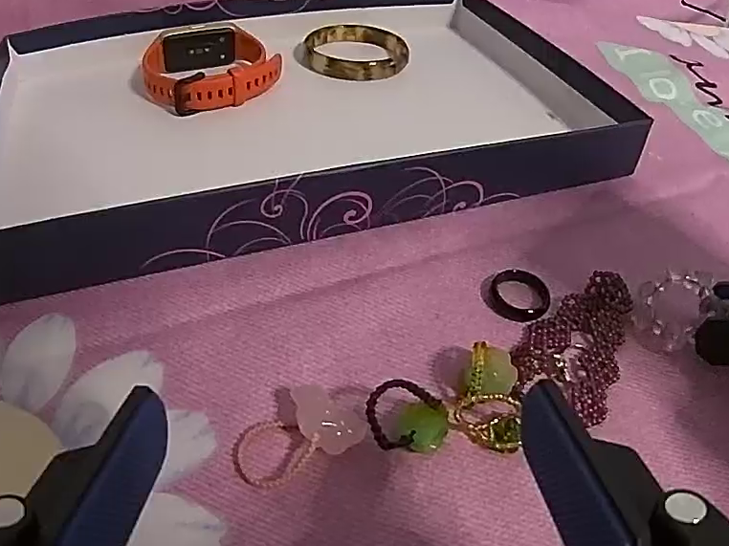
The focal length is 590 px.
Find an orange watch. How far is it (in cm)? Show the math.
Position in the image: (196, 50)
Edges: (142, 79), (280, 56)
Size in pixels = √((280 − 142)² + (79 − 56)²) = 140 px
Actual size ≈ 7.1 cm
Depth = focal length × actual size ÷ size in pixels = 590 × 7.1 ÷ 140 = 29.9 cm
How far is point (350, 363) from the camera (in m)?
0.18
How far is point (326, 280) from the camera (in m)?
0.20
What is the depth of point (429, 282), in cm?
20.6
